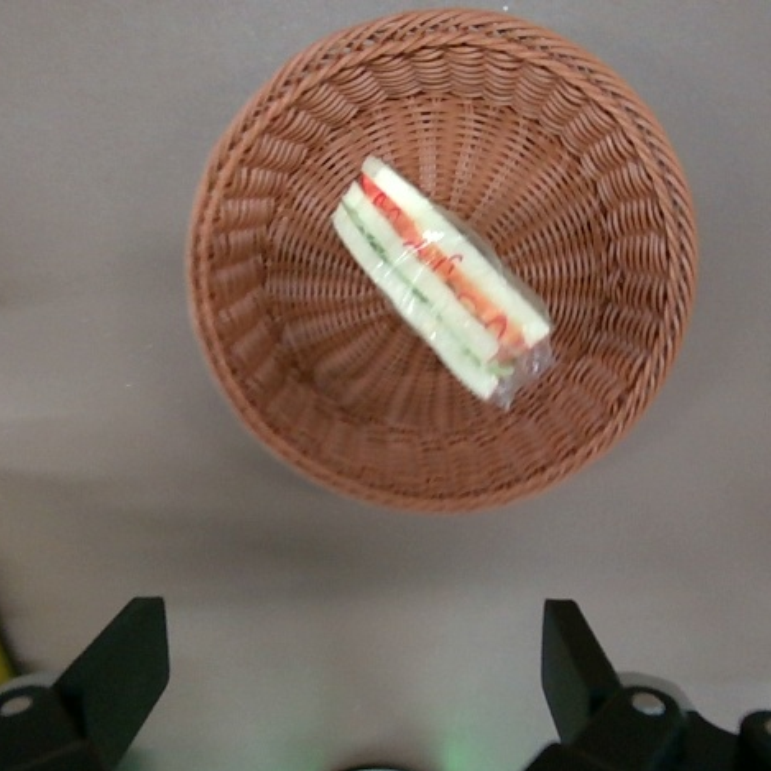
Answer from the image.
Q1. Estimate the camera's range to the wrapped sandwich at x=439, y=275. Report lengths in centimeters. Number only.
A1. 32.3

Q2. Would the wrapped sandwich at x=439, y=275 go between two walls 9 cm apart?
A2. Yes.

